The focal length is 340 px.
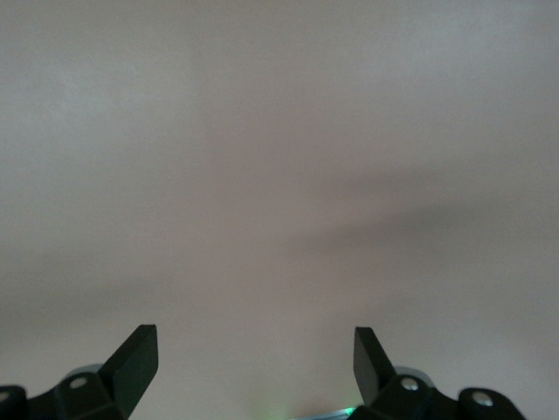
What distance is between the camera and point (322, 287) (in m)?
0.545

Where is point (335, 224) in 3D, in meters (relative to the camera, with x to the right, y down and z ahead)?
(0.083, 0.020, 0.523)

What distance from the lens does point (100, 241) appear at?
497 mm

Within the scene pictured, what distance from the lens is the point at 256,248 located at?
52.1 centimetres

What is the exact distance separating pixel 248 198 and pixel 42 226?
30.1cm

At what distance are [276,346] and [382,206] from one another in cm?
28.7

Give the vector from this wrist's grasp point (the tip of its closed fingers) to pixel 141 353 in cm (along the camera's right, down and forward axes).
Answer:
(-4.5, -0.4, -3.1)

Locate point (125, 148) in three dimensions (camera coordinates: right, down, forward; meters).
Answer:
(-0.219, -0.088, 0.471)

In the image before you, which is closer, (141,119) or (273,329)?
(141,119)

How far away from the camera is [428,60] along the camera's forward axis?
0.478 m

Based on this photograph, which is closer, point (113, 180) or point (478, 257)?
point (113, 180)

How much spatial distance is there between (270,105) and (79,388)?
426 millimetres

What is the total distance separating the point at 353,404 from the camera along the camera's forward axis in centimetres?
60.7

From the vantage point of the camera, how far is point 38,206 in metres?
0.478

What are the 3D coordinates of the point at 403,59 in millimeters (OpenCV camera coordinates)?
(173, -214, 475)

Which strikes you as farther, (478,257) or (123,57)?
(478,257)

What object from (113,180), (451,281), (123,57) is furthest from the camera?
(451,281)

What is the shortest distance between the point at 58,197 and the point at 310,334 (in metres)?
0.440

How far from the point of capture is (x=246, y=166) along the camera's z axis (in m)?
0.491

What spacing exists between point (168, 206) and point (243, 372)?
1.004 ft

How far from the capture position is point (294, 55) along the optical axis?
1.515 feet

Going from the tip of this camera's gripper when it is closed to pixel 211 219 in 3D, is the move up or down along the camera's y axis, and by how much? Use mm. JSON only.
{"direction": "up", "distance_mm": 48}

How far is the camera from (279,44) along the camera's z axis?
0.457 m

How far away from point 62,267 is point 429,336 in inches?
23.86

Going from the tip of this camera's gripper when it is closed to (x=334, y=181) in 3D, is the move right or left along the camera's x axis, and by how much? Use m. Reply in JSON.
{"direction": "right", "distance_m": 0.091}

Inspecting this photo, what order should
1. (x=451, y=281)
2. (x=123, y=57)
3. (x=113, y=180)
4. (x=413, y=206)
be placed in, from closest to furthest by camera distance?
(x=123, y=57) → (x=113, y=180) → (x=413, y=206) → (x=451, y=281)

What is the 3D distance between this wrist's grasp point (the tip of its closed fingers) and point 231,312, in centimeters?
39.8
